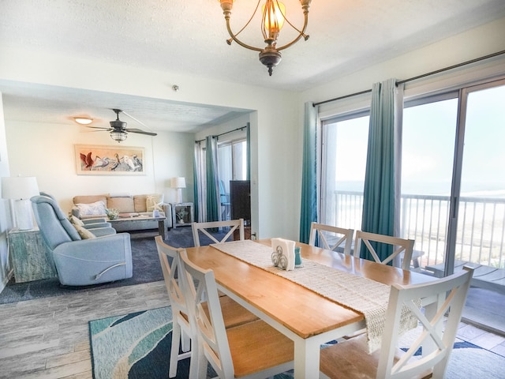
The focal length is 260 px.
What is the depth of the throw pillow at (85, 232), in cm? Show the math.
Edges: (71, 224), (92, 239)
Actual size ≈ 31.5 cm
Apparent size = √((92 - 71)² + (239 - 224)²) = 26 px
Depth = focal length × actual size / apparent size = 260 × 31.5 / 26 = 315.0 cm
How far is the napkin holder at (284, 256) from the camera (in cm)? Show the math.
Edges: (283, 238), (283, 269)
Actual size ≈ 17.7 cm
Apparent size = 269 - 238 = 31 px
Depth = focal length × actual size / apparent size = 260 × 17.7 / 31 = 148.5 cm
